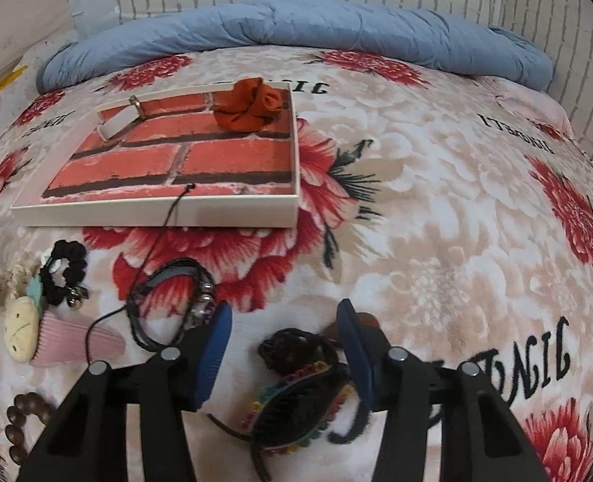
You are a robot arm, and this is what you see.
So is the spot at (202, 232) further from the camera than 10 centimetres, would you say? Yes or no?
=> Yes.
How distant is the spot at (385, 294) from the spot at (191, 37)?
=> About 80.5 centimetres.
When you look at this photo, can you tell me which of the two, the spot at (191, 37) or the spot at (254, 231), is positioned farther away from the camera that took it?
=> The spot at (191, 37).
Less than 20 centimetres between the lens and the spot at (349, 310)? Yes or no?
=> Yes.
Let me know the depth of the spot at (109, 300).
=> About 15.4 centimetres.
